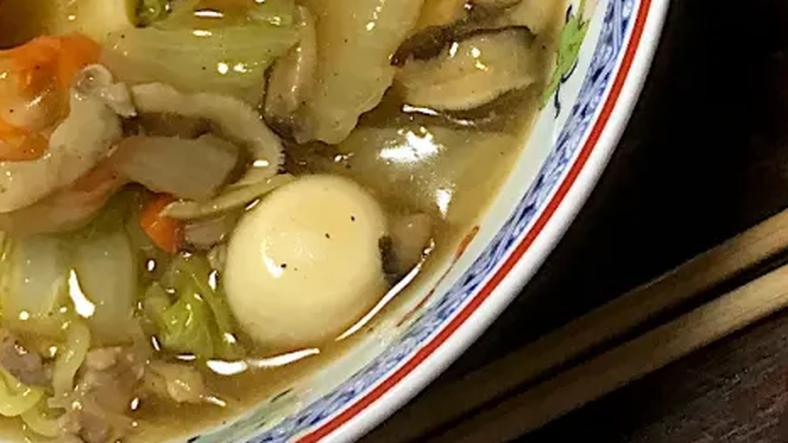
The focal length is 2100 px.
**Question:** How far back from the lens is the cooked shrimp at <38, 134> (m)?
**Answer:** 0.366m

